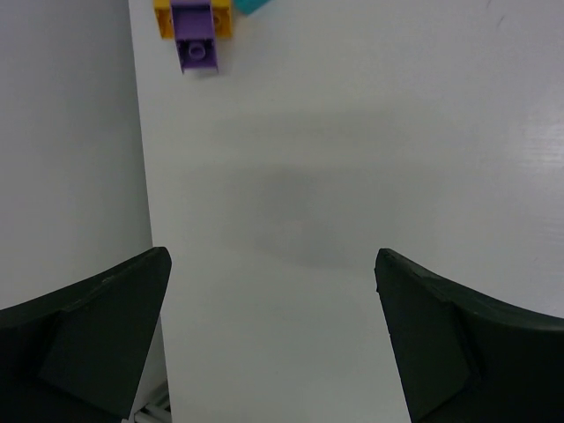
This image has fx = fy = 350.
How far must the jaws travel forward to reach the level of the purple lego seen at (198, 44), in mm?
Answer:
Roughly 202 mm.
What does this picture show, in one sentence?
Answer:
It shows a gripper's two dark fingers over a pale table with a few colourful toy bricks near the top edge.
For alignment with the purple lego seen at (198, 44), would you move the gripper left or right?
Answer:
Left.
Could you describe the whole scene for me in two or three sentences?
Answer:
A pale, mostly bare tabletop fills most of the view, with two dark gripper fingers reaching in from the lower corners. Near the top left there are a few toy bricks, including a purple one, a yellow-orange one and a teal piece cut off by the edge of the photo. The lighting is rather dim.
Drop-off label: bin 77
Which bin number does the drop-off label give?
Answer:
The label gives bin 77.
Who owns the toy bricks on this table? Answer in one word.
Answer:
Unknown
